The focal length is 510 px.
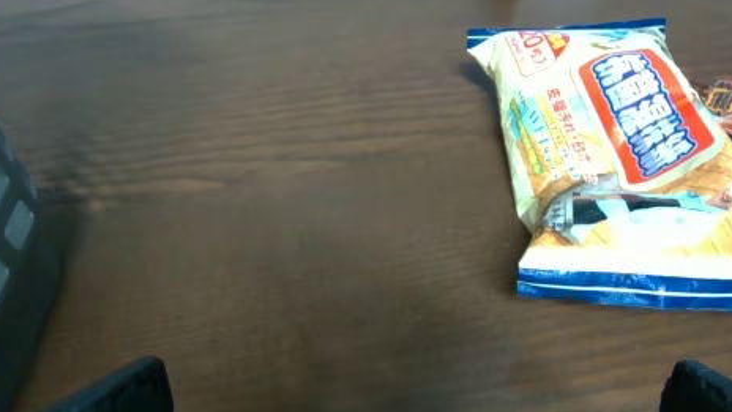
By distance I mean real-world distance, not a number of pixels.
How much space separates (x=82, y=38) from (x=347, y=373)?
0.379m

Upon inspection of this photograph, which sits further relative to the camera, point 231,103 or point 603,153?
point 231,103

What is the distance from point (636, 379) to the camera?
21.0 centimetres

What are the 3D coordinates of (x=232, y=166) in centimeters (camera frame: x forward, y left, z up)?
(32.4, 8.1, 2.4)

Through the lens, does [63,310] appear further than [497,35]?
No

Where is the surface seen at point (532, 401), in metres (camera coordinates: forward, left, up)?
(0.210, -0.070, -0.083)

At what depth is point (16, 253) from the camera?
231 millimetres

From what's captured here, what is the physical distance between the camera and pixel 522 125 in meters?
0.279

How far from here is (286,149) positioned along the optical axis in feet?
1.080

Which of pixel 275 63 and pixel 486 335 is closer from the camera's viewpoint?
pixel 486 335

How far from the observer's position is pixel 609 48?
27.1cm

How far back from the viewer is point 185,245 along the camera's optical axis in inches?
11.26

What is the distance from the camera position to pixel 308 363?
23.3cm

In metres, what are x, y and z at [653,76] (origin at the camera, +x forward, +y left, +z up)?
(0.247, -0.146, 0.066)

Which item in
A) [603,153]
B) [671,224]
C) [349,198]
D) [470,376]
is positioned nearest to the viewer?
[671,224]

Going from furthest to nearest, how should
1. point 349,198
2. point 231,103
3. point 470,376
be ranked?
point 231,103 → point 349,198 → point 470,376

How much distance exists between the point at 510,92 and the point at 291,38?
0.662 ft

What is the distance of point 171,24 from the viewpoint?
448 mm

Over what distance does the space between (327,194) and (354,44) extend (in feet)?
0.524

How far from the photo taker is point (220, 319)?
9.96 inches

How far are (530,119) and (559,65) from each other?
0.035 metres

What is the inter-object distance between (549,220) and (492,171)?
0.092m

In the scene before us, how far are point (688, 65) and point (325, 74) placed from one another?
0.869 ft
